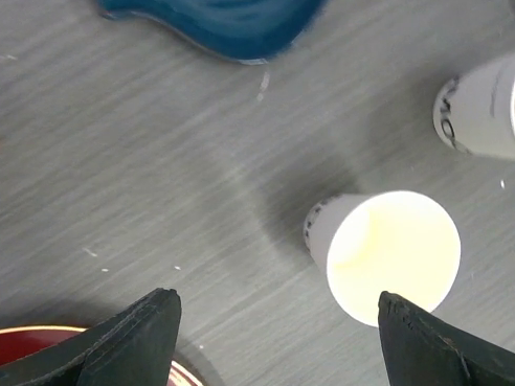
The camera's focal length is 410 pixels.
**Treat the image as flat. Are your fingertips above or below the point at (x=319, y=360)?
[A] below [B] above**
[B]

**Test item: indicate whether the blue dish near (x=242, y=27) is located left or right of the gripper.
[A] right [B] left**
[B]

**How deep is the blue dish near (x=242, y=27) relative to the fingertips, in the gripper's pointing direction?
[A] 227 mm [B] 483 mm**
[A]

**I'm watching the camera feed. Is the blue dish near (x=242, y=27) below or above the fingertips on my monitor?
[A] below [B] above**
[B]

